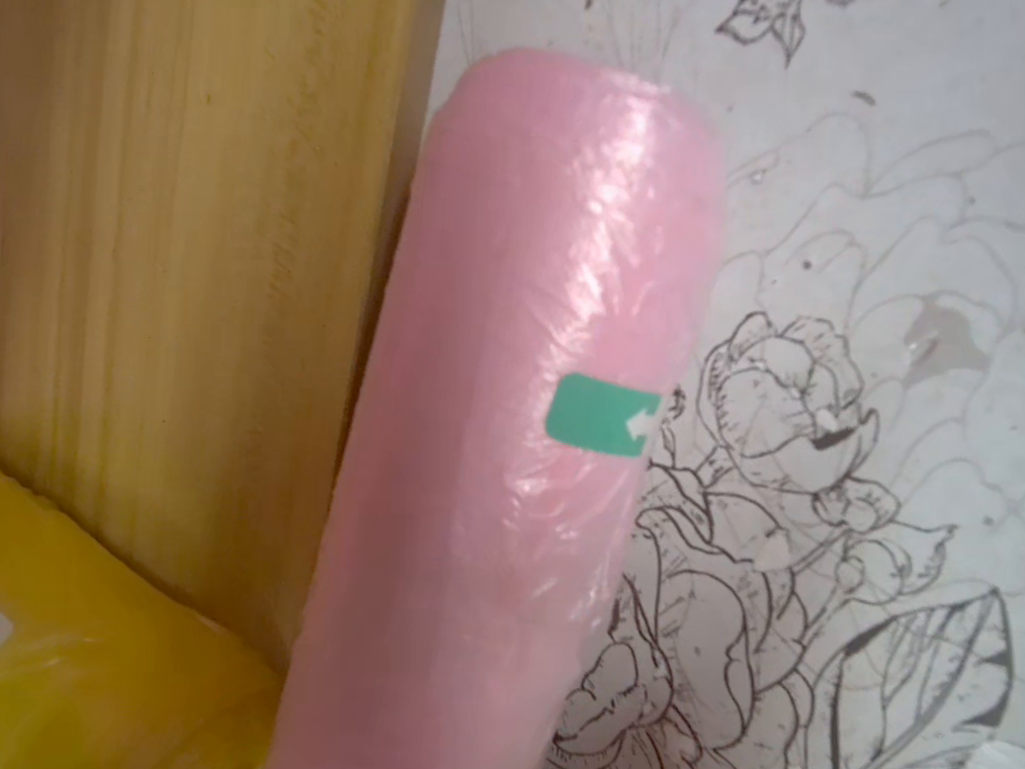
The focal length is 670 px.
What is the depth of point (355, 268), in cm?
14.3
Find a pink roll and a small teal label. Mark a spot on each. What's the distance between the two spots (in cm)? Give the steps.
Pink roll: pixel (557, 254), depth ≈ 9.5 cm
Small teal label: pixel (603, 418), depth ≈ 9.9 cm
Offset across the image ≈ 2.3 cm
Depth offset = 9.9 - 9.5 = 0.4 cm
Total distance = sqrt(offset across the image^2 + depth offset^2) = sqrt(2.3^2 + 0.4^2) = 2.3 cm
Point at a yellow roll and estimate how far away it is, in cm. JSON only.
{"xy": [76, 703], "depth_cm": 13.2}
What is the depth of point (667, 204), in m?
0.092
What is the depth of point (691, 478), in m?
0.132
